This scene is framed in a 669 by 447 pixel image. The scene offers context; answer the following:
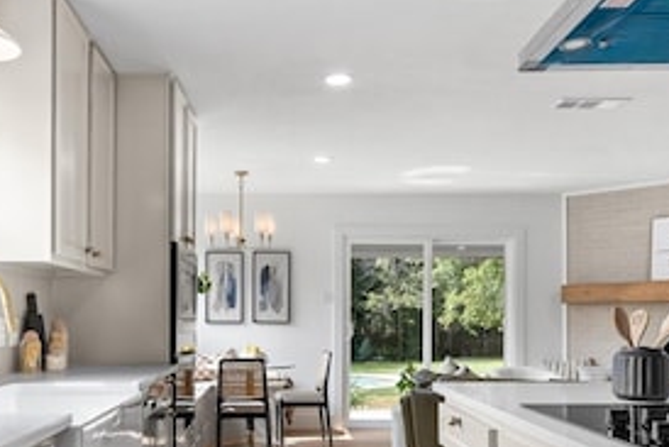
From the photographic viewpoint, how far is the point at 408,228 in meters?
8.62

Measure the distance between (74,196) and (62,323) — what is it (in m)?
0.71

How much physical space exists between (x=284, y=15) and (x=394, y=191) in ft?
16.0

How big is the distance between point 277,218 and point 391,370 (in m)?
1.97

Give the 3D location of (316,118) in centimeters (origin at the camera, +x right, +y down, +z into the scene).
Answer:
(-13, -64, 532)

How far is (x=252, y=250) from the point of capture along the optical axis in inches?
328

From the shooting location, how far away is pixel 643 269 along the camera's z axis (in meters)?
8.06

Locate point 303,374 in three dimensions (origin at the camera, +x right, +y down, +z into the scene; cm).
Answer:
(-32, 156, 826)

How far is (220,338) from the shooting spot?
8.21 m

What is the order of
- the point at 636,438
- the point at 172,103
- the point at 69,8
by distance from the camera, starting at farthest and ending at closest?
the point at 172,103 → the point at 69,8 → the point at 636,438

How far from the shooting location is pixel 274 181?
7.73m

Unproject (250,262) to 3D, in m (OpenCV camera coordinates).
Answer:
(-0.87, 0.41, 8.32)

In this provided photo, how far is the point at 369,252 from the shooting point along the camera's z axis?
8.63 metres

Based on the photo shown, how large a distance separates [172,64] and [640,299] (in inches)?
212

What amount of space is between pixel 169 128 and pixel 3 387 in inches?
76.2

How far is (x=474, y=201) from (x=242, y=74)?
477 centimetres

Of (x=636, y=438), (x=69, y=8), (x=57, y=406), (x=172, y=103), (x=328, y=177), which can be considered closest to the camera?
(x=636, y=438)

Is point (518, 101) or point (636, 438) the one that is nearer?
point (636, 438)

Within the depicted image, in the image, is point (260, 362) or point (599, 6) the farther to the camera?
point (260, 362)

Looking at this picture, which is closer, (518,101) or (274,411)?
(518,101)

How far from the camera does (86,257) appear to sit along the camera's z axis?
3500 millimetres

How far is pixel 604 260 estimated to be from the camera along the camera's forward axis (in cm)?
833

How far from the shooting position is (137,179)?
4.21 m
